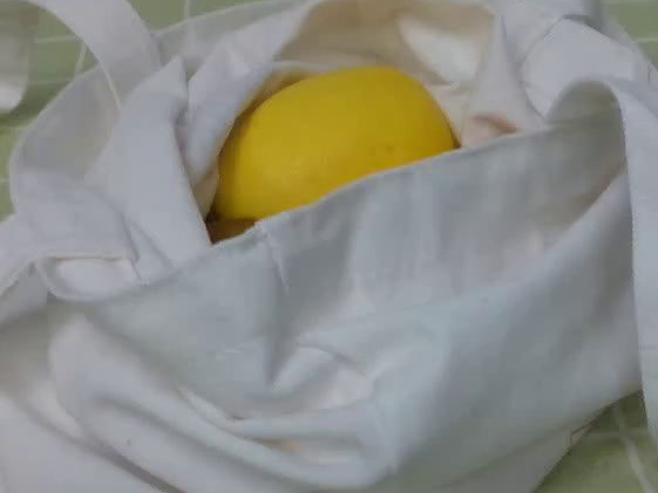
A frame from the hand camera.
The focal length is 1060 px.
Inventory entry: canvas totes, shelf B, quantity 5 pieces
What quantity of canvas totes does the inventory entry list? The entry lists 5 pieces.
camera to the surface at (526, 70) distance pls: 34.0 cm.
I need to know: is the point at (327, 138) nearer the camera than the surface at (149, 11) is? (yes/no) Yes.
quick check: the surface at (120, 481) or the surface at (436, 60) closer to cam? The surface at (120, 481).
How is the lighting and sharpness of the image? dim lighting, slightly soft focus
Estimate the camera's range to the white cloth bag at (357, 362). 23.8 cm.
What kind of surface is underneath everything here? It is a green surface with pale lines that look like a tile or grid pattern.
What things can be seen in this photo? a cloth bag and a rounded fruit
